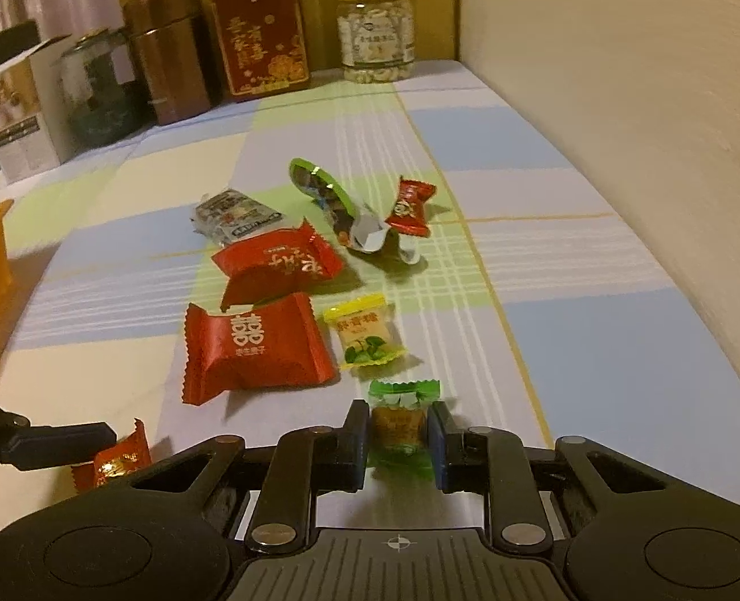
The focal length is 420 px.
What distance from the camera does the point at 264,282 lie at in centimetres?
21.9

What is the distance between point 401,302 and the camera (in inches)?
8.81

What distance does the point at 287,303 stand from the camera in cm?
20.2

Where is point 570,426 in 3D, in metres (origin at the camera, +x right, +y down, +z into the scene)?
(0.085, 0.053, 0.162)

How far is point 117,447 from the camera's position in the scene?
0.504 feet

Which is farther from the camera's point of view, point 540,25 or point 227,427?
point 540,25

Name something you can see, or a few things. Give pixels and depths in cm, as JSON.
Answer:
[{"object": "counter", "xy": [542, 279], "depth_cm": 22.7}, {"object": "green-wrapped candy", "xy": [400, 420], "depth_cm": 13.1}]

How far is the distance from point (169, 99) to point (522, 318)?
20.72 inches

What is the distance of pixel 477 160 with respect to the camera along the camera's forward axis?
335 millimetres

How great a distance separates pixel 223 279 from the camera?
0.831 feet

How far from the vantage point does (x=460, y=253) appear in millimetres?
249

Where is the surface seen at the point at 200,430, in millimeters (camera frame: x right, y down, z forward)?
(-78, 59, 178)

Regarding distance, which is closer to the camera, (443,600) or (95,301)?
(443,600)

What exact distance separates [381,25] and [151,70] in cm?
30.7

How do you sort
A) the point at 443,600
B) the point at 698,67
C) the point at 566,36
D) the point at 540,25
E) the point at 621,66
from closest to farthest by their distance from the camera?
1. the point at 443,600
2. the point at 698,67
3. the point at 621,66
4. the point at 566,36
5. the point at 540,25

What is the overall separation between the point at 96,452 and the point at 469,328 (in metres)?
0.188

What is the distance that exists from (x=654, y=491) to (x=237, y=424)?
166 millimetres

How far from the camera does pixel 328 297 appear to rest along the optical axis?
0.759ft
